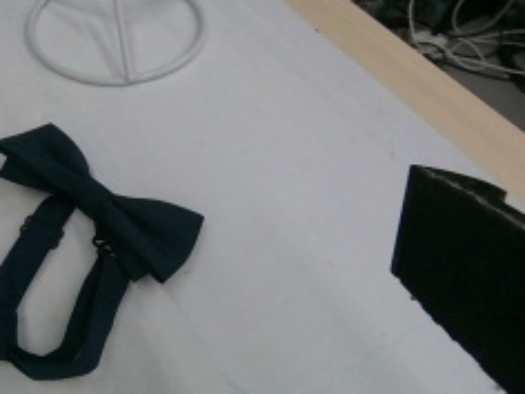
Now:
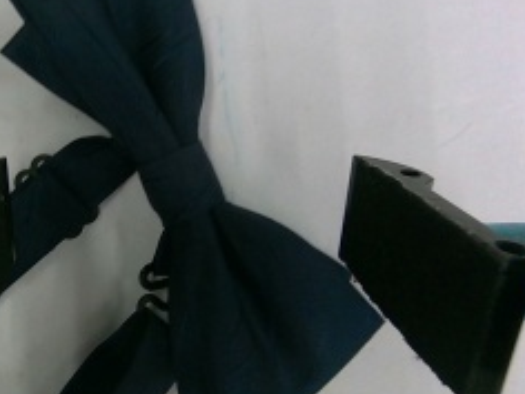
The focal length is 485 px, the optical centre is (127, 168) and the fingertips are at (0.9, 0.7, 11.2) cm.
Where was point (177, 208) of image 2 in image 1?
[96, 207]
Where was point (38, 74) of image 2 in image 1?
[17, 179]
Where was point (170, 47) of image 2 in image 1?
[66, 153]
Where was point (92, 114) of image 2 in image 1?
[45, 188]
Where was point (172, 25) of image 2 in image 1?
[64, 146]
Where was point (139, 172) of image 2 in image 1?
[76, 205]
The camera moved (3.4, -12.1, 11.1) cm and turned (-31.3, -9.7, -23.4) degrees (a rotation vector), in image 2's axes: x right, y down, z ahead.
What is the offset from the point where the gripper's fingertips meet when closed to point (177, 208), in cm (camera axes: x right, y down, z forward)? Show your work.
In image 1: (96, 207)
Lens distortion: small
Corrected for the turn = (96, 207) rotated by (31.3, 9.7, 23.4) degrees = (224, -69)
Shift in y = -69 - 208 = -277 px
Pixels from centre = -69 - 168 = -237 px
Depth = (focal length * move down - pixels from centre * move ahead) / shift = (485 * (-12.1) - (-237) * 11.1) / (-277) = (-5868.5 - (-2630.7)) / (-277) = -3237.8 / (-277) = 11.7 cm
Right of the camera = (x - centre x) * depth / focal length = (177 - 127) * 11.7 / 485 = 1.2 cm
Down from the camera = (y - centre y) * depth / focal length = (208 - 168) * 11.7 / 485 = 1.0 cm
Offset = (right, down, depth) - fingertips = (1.2, 1.0, 11.7) - (0.9, 0.7, 11.2) = (0.3, 0.3, 0.5) cm
Between the fingers? yes
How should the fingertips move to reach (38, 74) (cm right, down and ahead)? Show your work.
In image 1: (17, 179)
Lens distortion: small
Corrected for the turn = (17, 179) rotated by (31.3, 9.7, 23.4) degrees = (155, -138)
Shift in y = -138 - 74 = -212 px
Pixels from centre = -138 - 168 = -306 px
Depth = (focal length * move down - pixels from centre * move ahead) / shift = (485 * (-12.1) - (-306) * 11.1) / (-212) = (-5868.5 - (-3396.6)) / (-212) = -2471.9 / (-212) = 11.7 cm
Right of the camera = (x - centre x) * depth / focal length = (38 - 127) * 11.7 / 485 = -2.1 cm
Down from the camera = (y - centre y) * depth / focal length = (74 - 168) * 11.7 / 485 = -2.3 cm
Offset = (right, down, depth) - fingertips = (-2.1, -2.3, 11.7) - (0.9, 0.7, 11.2) = (-3.0, -3.0, 0.5) cm
Between the fingers? no
